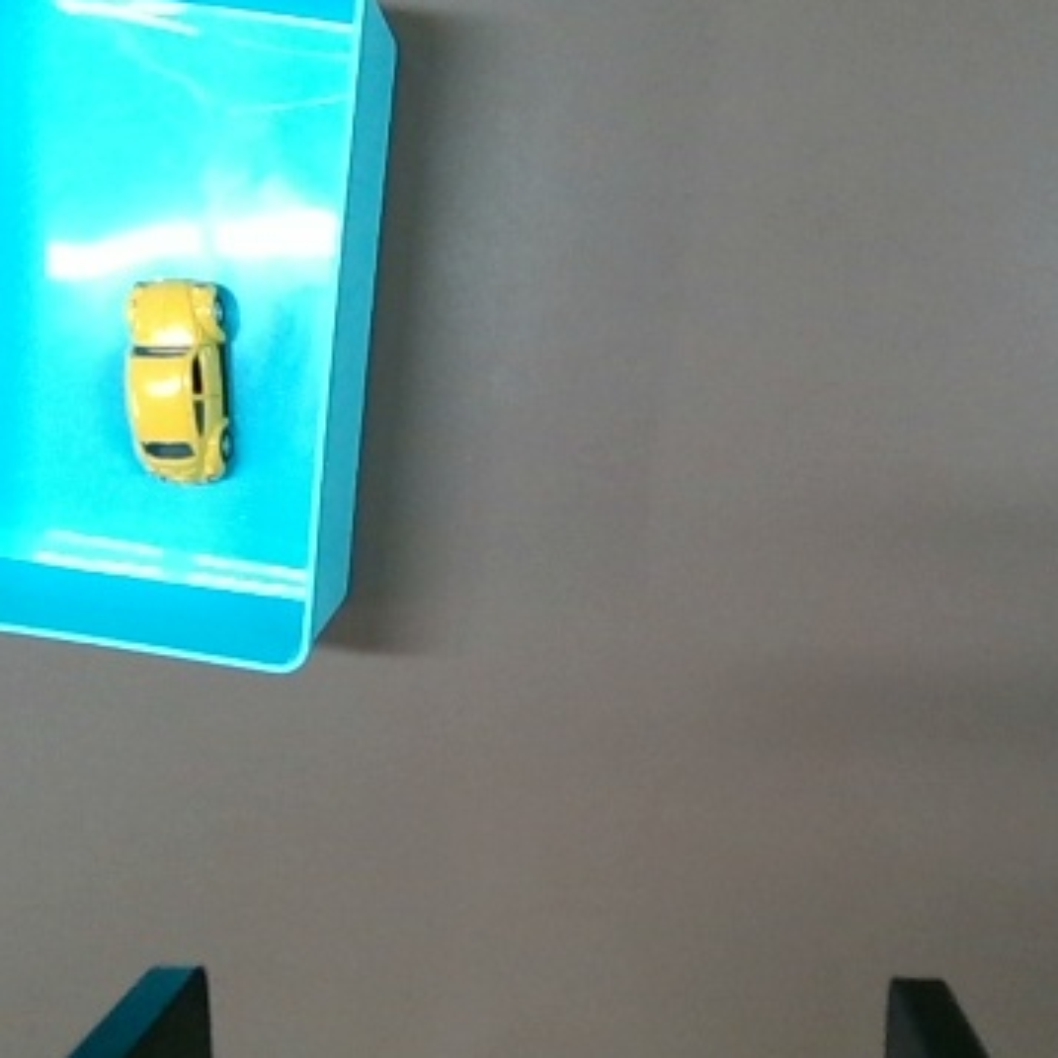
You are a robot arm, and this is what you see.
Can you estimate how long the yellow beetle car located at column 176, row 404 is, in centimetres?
It comes to about 10.3 centimetres.
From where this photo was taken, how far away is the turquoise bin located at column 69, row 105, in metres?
About 0.585 metres from the camera.
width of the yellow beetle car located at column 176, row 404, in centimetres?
Just about 4.8 centimetres.
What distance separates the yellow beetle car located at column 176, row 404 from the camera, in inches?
That's 23.0 inches.
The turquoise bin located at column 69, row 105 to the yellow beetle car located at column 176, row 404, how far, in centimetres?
Estimated: 16.5 centimetres.
